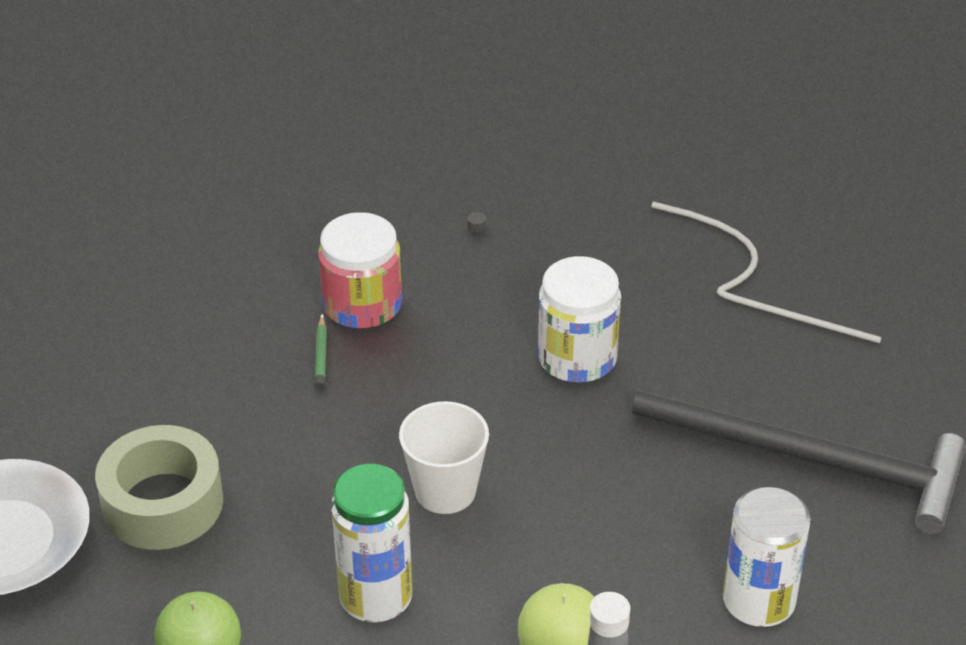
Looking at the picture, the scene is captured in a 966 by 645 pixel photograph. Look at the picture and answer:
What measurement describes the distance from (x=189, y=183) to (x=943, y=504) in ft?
3.015

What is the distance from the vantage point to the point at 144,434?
1859mm

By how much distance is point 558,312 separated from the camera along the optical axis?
1.917 m

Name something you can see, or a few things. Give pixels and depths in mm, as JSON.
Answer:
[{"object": "jar", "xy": [372, 542], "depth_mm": 1673}]

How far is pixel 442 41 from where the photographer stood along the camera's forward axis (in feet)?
7.899

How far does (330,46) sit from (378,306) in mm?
513

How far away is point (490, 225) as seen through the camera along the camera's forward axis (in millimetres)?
2154

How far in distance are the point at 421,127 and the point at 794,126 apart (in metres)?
0.438

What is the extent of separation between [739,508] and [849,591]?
166 millimetres

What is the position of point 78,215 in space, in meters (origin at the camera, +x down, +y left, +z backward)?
(-0.119, 0.451, -2.169)

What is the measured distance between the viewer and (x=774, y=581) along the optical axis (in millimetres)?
1701

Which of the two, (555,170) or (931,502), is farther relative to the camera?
(555,170)

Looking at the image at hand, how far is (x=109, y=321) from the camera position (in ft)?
6.705

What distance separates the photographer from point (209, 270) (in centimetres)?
210.1

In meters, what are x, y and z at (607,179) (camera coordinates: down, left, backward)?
(-0.163, -0.141, -2.212)

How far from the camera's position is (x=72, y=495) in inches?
72.55

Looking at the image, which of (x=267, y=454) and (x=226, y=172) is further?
(x=226, y=172)

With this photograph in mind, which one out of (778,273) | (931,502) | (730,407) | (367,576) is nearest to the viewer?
(367,576)
